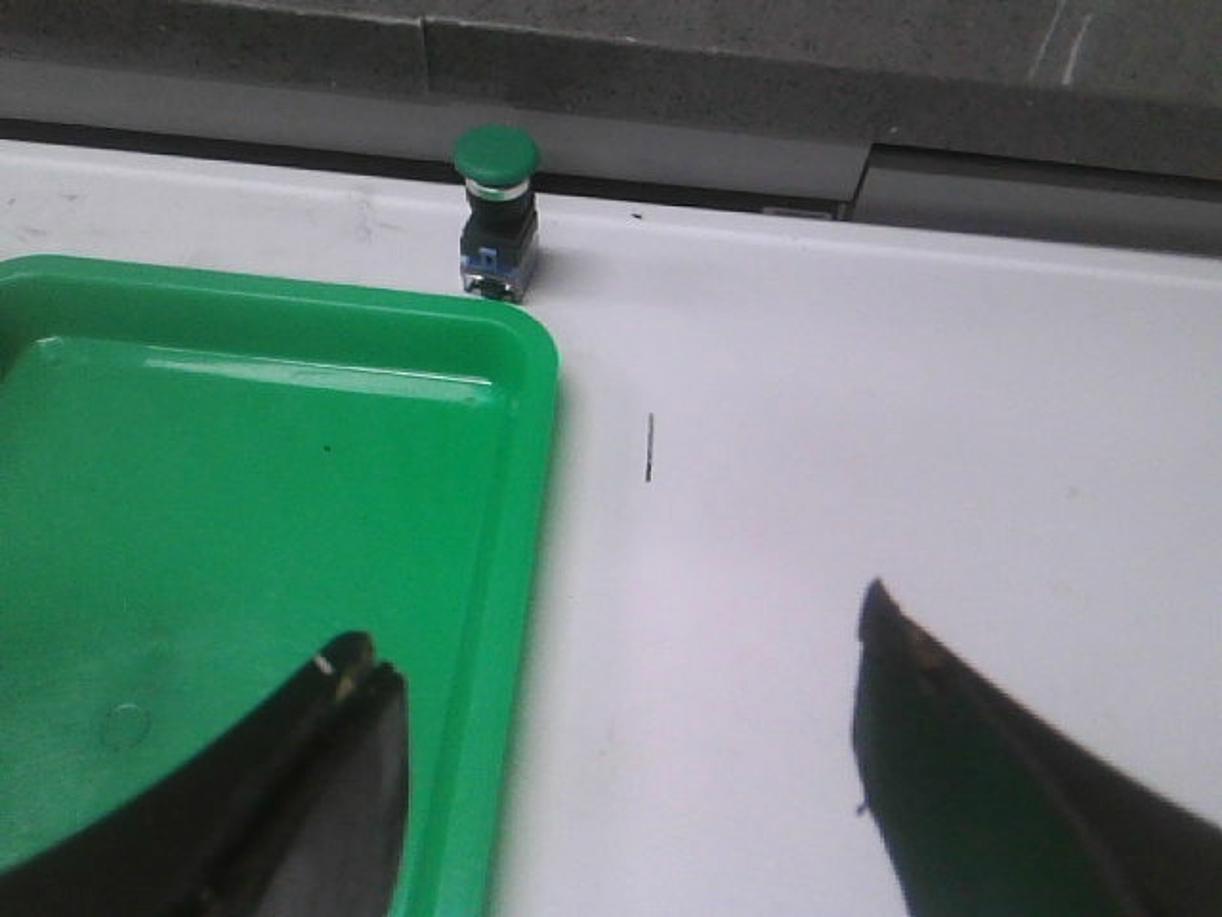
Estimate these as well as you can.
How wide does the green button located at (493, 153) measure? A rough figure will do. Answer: 4 centimetres
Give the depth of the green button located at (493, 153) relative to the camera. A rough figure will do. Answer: 42 centimetres
